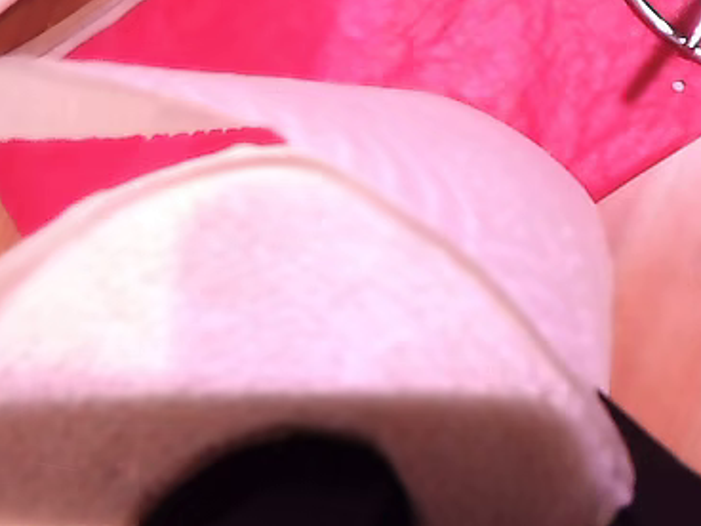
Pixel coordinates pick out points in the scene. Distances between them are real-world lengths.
The direct distance between the spot at pixel (639, 140) and the spot at pixel (572, 502) works out to 0.225 m.
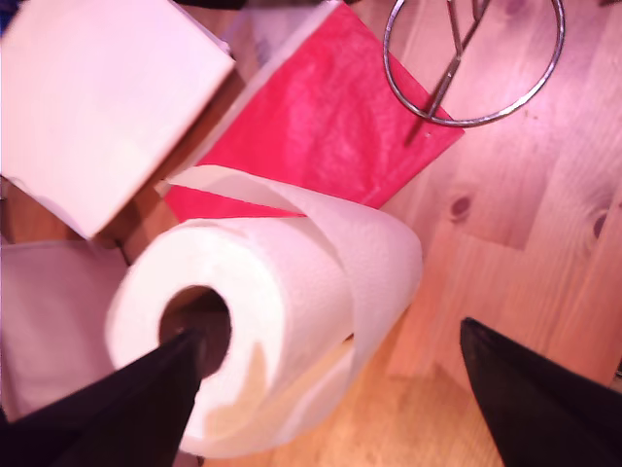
The direct distance between the spot at pixel (548, 387) and the spot at pixel (186, 408) works out to 0.087 m.
